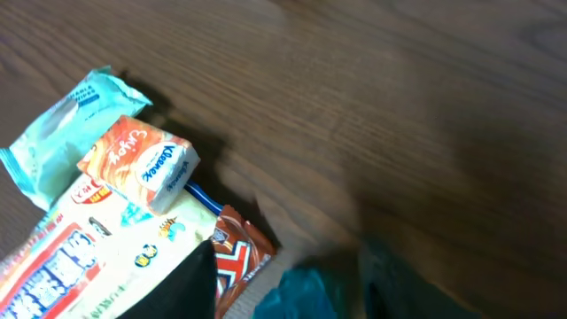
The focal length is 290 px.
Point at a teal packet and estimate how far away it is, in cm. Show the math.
Position in the image: (42, 158)
Edges: (18, 186), (121, 79)
Span in pixels = sqrt((121 - 18)**2 + (186 - 79)**2) = 149 px
Real span ~ 12.0 cm
Distance from the camera = focal length * real span / span in pixels = 290 * 12.0 / 149 = 23.4 cm
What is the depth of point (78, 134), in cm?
22.8
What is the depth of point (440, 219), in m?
0.216
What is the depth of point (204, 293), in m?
0.078
